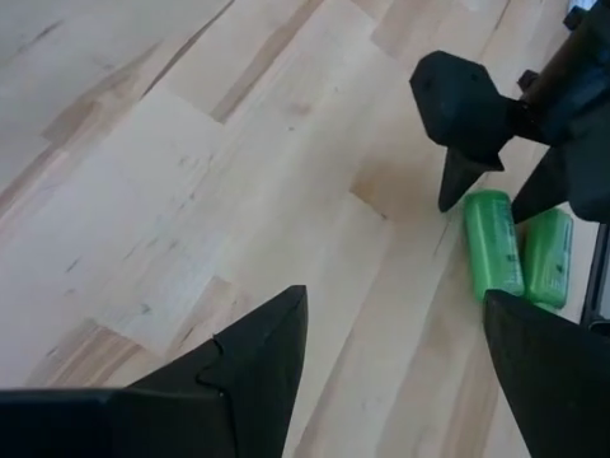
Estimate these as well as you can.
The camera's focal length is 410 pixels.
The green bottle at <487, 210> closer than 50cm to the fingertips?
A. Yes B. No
A. Yes
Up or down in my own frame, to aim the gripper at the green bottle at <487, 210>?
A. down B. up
A. down
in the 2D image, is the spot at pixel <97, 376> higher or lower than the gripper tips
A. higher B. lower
B. lower
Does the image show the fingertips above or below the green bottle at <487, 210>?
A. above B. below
B. below
